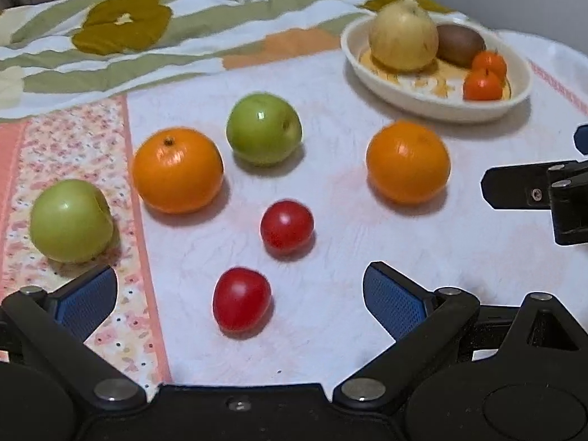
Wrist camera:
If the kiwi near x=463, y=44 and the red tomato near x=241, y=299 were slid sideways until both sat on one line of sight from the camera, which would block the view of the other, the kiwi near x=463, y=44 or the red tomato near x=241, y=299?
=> The red tomato
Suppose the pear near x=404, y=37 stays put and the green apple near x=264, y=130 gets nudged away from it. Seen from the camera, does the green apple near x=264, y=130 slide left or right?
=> Left
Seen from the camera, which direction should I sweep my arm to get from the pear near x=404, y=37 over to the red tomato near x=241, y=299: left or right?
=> Left
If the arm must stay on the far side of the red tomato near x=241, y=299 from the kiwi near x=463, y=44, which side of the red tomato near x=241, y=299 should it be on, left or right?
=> Left
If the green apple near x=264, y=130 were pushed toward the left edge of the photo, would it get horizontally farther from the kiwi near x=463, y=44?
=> Yes
